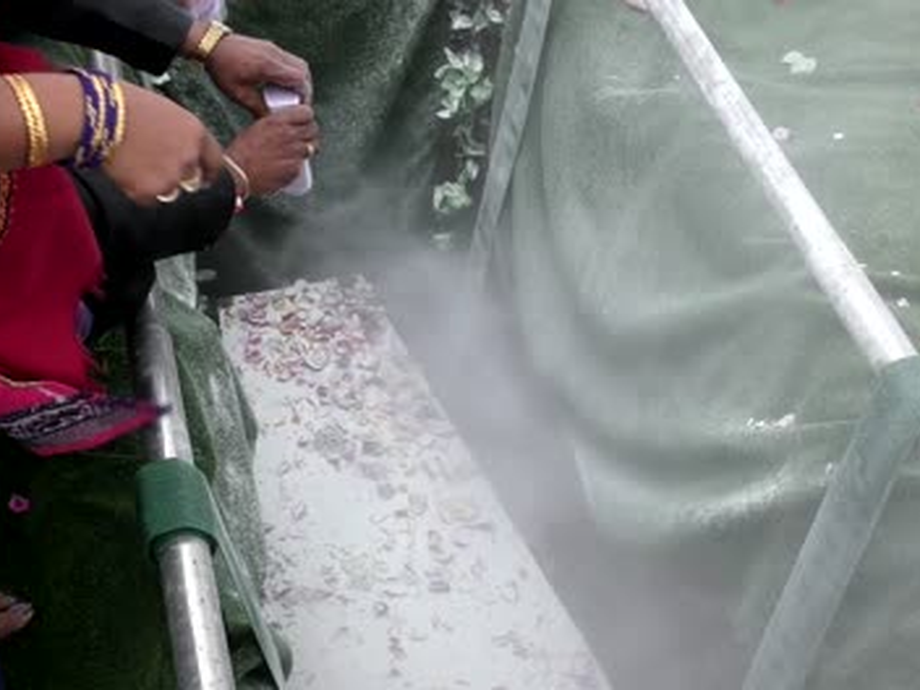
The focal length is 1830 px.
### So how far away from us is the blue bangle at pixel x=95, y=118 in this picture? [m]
The blue bangle at pixel x=95, y=118 appears at a camera distance of 1.25 m.

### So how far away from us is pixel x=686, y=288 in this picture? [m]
Pixel x=686, y=288 appears at a camera distance of 1.76 m.

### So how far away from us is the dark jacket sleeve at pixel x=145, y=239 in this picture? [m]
The dark jacket sleeve at pixel x=145, y=239 appears at a camera distance of 1.56 m.

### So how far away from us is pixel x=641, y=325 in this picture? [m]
Pixel x=641, y=325 appears at a camera distance of 1.86 m.

